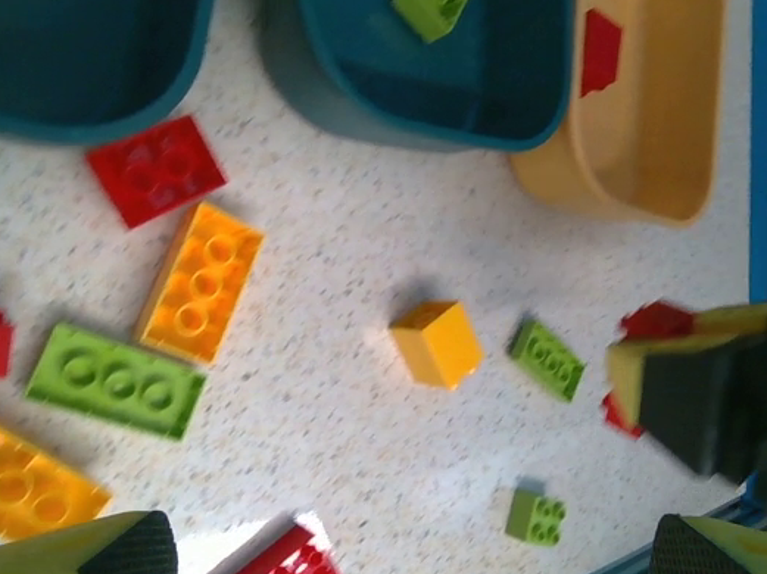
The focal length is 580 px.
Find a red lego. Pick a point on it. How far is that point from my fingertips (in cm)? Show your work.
Where the fingertips would meet: pixel (412, 543), depth ≈ 9.3 cm
Red lego: pixel (599, 50), depth ≈ 37.4 cm
Ahead = object depth − fingertip depth = 37.4 − 9.3 = 28.1 cm
Right of the fingertips ≈ 12.7 cm
Down from the fingertips ≈ -22.0 cm
Distance = √(ahead² + right² + down²) = √(28.1² + 12.7² + (-22.0)²) = 37.9 cm
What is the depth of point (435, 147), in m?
0.295
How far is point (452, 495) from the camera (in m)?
0.362
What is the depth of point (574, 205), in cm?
36.5
